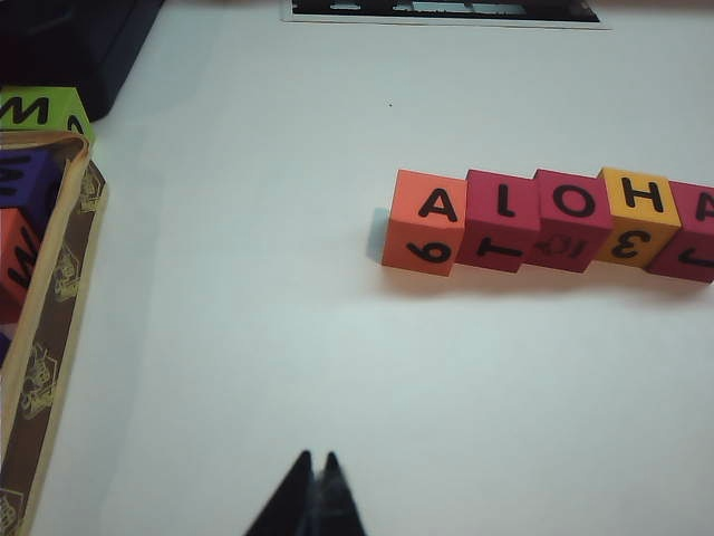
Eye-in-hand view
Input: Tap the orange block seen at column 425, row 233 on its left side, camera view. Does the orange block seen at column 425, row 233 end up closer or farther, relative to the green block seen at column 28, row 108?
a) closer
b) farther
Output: b)
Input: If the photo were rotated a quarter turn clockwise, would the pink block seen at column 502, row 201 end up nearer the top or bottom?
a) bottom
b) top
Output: a)
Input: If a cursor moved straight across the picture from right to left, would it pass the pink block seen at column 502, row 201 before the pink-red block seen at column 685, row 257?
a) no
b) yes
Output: a)
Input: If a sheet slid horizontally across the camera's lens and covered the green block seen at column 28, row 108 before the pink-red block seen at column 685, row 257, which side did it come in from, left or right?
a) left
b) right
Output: a)
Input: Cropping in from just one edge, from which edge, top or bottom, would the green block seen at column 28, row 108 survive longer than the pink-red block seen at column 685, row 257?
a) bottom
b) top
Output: a)
